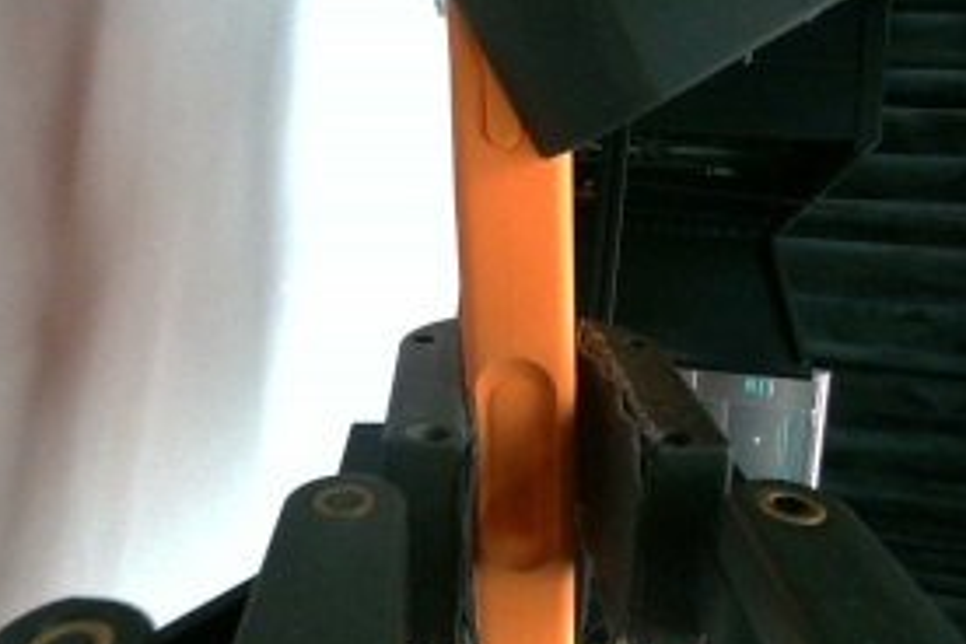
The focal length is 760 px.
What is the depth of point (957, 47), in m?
1.595
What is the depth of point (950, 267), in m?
1.584
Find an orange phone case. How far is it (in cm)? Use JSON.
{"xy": [512, 187], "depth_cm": 7.8}
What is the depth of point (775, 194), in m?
1.491
